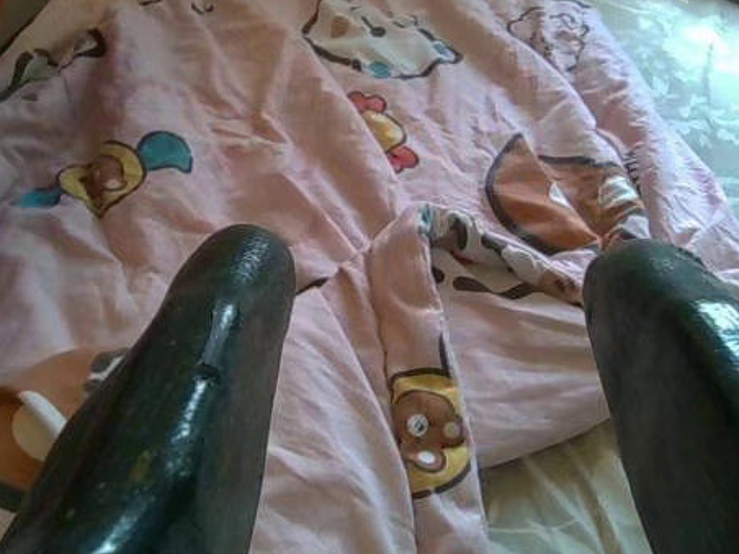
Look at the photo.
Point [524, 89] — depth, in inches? 29.7 inches
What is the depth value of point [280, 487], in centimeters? 33.7 centimeters
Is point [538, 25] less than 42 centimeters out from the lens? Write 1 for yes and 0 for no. 0
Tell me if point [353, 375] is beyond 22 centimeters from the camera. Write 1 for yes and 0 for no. 1
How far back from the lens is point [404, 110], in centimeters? 68.5 centimeters
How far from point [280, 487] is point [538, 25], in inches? 28.6 inches
